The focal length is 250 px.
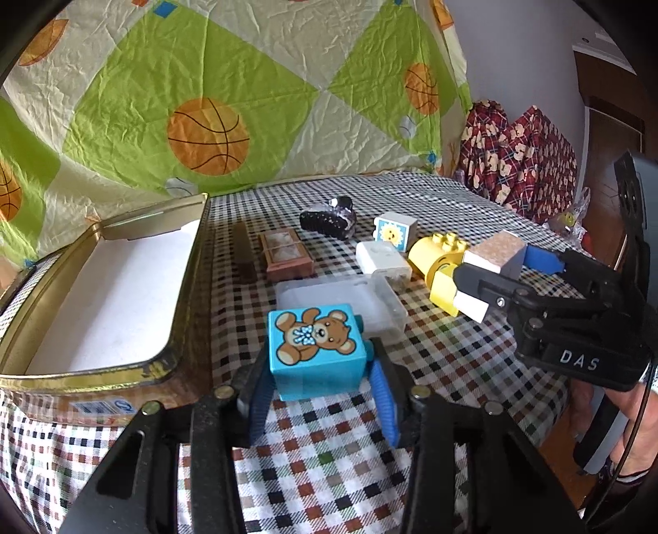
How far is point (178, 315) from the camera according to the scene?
4.17 inches

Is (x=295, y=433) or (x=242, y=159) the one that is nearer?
(x=295, y=433)

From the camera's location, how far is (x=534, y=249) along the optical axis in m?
0.14

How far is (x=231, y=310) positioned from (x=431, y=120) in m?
0.70

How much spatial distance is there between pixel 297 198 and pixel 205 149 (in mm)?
199

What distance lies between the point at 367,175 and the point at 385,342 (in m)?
0.52

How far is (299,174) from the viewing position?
0.50 m

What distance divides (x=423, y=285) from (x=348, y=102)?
0.46 metres

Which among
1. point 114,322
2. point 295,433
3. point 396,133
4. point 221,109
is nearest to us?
point 295,433

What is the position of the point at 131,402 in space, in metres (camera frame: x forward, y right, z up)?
(0.085, -0.093, -0.059)

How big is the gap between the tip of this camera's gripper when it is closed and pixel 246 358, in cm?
5.0

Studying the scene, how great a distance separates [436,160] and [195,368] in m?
0.75

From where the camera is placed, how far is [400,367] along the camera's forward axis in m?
0.09

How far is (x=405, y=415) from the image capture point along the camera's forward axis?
6.9 centimetres

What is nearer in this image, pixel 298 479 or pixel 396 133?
pixel 298 479

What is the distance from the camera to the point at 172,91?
285 mm

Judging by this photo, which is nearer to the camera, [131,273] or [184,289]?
[184,289]

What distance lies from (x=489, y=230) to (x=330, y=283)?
1.006 feet

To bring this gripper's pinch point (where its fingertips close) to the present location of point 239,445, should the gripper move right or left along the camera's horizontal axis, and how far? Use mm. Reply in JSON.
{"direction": "left", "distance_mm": 26}

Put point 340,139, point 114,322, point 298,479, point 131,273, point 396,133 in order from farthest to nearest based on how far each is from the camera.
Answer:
point 396,133, point 340,139, point 131,273, point 114,322, point 298,479

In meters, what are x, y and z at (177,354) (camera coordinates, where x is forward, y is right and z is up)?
(0.093, -0.062, -0.032)

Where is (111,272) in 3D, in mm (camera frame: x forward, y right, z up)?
(219, -247, 9)

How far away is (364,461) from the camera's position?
0.307ft

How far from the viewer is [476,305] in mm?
133

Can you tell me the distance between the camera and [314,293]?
0.562 feet

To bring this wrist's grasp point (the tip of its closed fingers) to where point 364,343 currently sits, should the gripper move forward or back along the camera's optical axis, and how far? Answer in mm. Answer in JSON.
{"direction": "back", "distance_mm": 23}

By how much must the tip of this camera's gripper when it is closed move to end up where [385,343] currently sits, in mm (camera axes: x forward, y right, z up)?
(21, 40, -4)
